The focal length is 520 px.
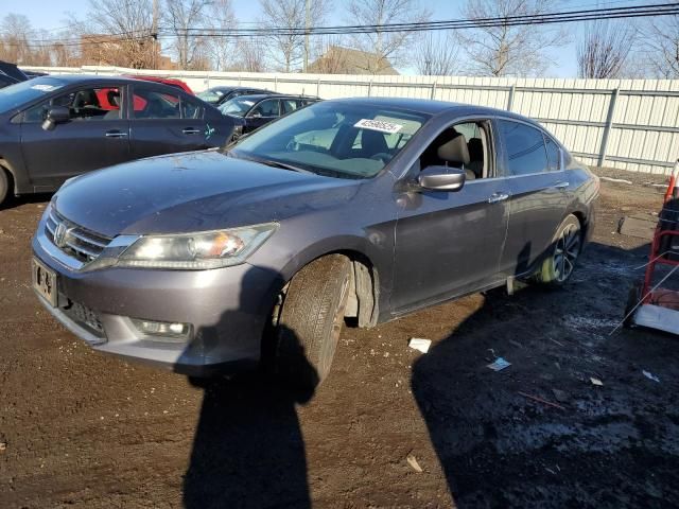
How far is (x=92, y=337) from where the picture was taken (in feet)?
8.08

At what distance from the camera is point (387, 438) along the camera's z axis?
8.49 feet

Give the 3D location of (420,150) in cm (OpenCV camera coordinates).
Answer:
(51, -66, 328)

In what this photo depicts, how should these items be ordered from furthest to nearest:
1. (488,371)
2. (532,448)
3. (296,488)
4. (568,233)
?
(568,233), (488,371), (532,448), (296,488)

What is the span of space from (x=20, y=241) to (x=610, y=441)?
5182 millimetres

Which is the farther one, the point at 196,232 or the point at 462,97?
the point at 462,97

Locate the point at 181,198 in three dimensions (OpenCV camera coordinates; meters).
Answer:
(-0.78, -0.28, 2.58)

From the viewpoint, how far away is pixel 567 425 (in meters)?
2.86

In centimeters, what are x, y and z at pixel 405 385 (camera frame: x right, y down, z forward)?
(39, 78, 309)

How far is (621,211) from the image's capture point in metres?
9.52

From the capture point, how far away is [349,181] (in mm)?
2965

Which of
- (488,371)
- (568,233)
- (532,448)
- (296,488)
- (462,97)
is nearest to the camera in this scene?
(296,488)

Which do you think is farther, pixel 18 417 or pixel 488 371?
pixel 488 371

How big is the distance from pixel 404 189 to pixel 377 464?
155 cm

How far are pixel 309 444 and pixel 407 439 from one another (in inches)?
19.5

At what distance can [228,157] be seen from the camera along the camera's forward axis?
11.7ft

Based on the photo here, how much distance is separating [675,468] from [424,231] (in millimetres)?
1747

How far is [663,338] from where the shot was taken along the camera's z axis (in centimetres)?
408

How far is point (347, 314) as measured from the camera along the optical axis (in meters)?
3.24

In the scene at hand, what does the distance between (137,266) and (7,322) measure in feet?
5.55

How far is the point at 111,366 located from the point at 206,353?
3.08ft

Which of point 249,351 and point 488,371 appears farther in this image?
point 488,371

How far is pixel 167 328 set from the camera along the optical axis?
2402 mm
